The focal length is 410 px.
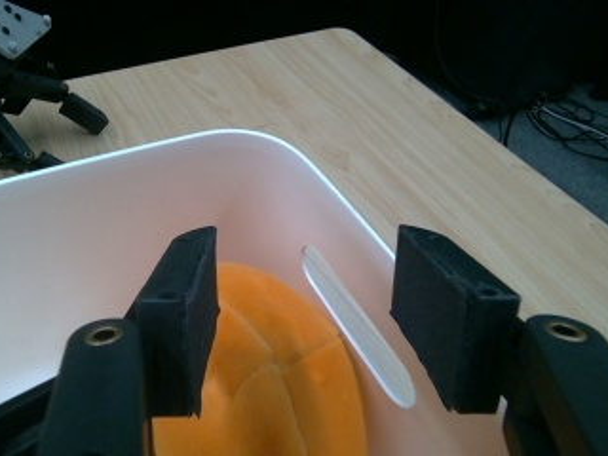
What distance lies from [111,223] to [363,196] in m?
0.24

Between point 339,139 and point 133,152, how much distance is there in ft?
0.95

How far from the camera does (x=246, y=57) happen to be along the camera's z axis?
503 millimetres

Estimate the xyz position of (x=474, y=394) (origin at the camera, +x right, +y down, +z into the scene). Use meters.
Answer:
(0.031, 0.030, 0.077)

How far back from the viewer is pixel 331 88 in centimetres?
48.6

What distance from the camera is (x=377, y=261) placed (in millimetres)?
159

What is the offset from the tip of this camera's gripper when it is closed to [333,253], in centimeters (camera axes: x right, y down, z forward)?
(1.3, 0.5, 7.0)

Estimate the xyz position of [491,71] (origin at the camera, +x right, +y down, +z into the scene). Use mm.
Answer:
(632, -534, 1452)

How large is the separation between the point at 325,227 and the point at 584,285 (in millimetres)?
282

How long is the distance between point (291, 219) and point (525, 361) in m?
0.14

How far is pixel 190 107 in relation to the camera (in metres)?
0.43

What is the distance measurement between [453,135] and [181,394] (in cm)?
44.7

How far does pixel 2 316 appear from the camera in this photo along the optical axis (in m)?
0.19

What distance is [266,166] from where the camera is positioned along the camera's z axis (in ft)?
0.62

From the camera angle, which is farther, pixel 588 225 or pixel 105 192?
pixel 588 225

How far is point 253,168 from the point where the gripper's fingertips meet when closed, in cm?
9.1

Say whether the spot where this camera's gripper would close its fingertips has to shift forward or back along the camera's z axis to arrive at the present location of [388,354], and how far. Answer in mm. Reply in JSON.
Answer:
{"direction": "forward", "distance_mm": 59}

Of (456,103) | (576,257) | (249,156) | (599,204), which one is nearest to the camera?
(249,156)

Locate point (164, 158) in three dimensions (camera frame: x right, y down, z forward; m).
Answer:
(-0.061, -0.030, 0.174)

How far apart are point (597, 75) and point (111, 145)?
212.1 centimetres

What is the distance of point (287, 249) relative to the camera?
20.9 cm

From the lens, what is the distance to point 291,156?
181 millimetres

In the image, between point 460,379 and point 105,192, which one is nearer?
point 460,379

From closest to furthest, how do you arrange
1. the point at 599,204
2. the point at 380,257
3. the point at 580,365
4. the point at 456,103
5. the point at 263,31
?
the point at 580,365
the point at 380,257
the point at 263,31
the point at 599,204
the point at 456,103

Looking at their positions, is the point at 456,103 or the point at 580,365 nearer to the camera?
the point at 580,365

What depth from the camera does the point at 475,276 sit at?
0.262 ft

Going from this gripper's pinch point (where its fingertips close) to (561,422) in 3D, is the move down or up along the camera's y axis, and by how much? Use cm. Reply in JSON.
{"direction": "down", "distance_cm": 1.8}
